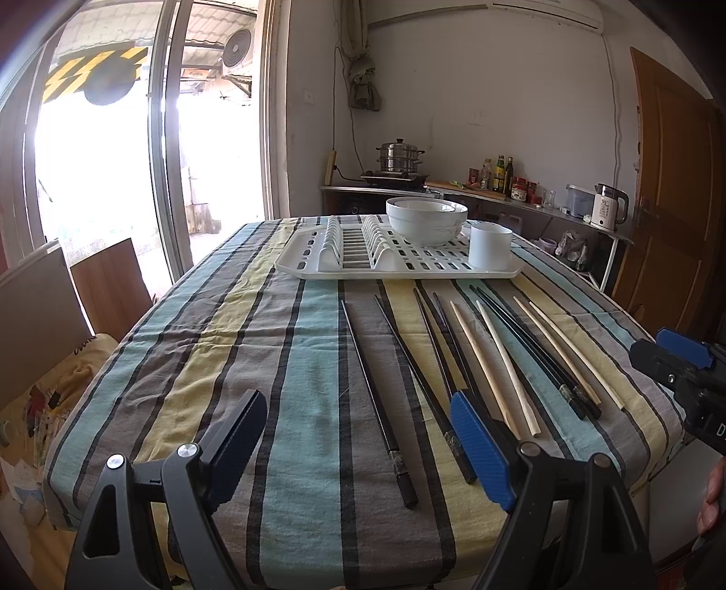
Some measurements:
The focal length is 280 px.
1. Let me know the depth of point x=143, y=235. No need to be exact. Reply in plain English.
0.89 m, roughly.
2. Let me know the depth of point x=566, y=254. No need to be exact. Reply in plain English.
1.34 m, roughly.
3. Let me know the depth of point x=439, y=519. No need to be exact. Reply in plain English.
0.12 m, roughly.
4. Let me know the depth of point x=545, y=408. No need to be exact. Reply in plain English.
0.18 m, roughly.
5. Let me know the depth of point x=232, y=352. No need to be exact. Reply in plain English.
0.24 m, roughly.
